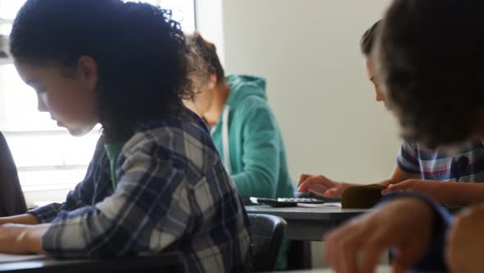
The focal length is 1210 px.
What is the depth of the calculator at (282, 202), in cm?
377.3
